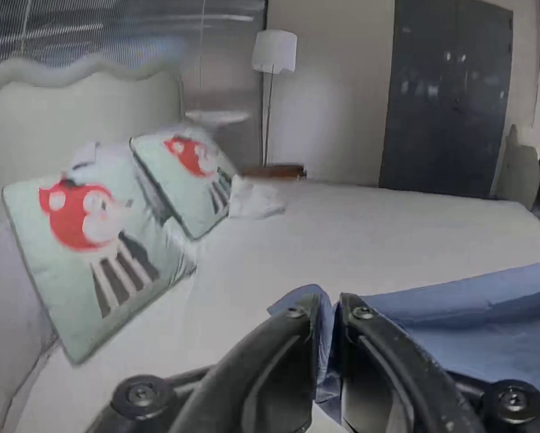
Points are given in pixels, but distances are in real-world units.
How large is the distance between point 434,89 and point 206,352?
2.806m

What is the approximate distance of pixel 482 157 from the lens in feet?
6.725

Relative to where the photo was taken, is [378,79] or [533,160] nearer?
[533,160]

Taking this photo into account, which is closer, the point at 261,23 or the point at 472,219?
the point at 472,219

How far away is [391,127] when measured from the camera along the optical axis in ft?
7.503

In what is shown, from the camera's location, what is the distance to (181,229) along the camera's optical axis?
82.6cm

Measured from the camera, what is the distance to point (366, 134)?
2403 mm

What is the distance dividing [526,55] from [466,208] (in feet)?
8.459

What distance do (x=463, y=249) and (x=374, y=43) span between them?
2.309 meters

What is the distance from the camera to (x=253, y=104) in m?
2.356

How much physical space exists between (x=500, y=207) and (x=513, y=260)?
51.5cm

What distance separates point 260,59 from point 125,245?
1.763m

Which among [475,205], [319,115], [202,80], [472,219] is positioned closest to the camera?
[472,219]

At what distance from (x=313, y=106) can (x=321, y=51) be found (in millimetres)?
598

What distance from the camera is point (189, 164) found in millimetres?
856

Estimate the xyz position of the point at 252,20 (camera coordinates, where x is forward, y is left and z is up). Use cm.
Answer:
(197.2, 28.3, 186.7)

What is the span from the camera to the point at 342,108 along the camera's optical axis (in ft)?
7.756

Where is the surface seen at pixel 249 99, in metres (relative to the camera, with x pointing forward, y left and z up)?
(2.260, 0.236, 1.112)

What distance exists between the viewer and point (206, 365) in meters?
0.420

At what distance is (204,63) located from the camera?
1.516 metres

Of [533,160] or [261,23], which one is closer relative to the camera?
[533,160]

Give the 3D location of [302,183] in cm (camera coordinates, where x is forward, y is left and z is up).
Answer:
(122.8, -16.1, 16.2)

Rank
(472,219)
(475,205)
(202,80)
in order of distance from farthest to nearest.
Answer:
(202,80), (475,205), (472,219)
